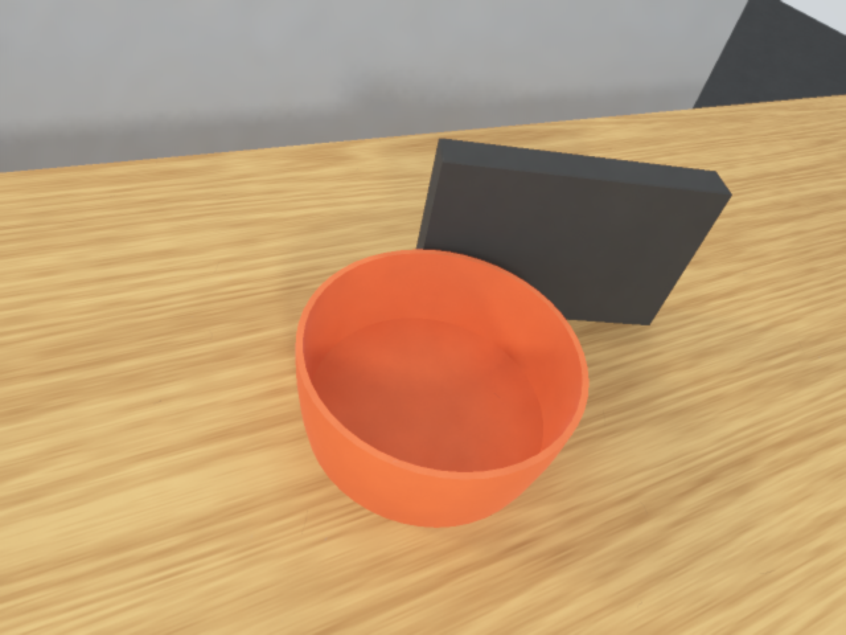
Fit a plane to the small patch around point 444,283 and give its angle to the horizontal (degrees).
Approximately 86 deg.
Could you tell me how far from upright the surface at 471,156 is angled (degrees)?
Approximately 89 deg.
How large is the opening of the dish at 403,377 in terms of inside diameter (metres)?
Approximately 0.12m.
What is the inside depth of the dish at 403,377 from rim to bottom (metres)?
Approximately 0.04m.
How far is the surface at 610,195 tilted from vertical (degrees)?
Approximately 0 deg.
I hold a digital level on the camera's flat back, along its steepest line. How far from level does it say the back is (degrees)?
Approximately 45 deg.
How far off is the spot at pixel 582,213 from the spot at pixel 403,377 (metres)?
Approximately 0.12m.
